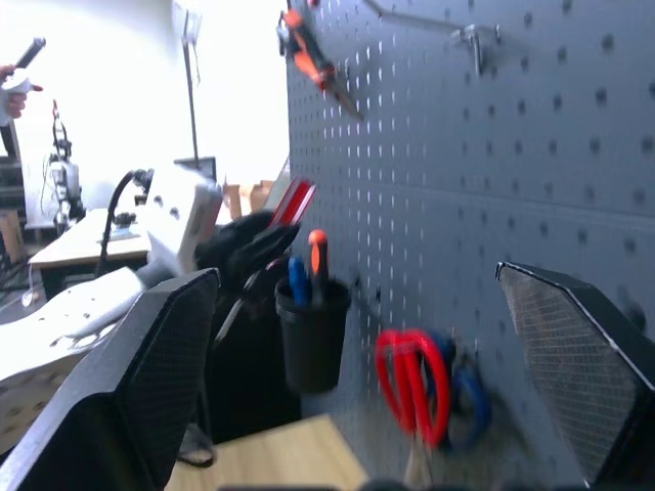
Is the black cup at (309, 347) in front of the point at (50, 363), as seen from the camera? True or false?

False

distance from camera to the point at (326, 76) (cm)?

Approximately 43 centimetres

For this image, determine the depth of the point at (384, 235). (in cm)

Approximately 41 centimetres

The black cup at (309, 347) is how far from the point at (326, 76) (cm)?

Approximately 29 centimetres

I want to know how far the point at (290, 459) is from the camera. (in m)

Approximately 0.57 metres

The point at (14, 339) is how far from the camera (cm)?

Approximately 23 centimetres

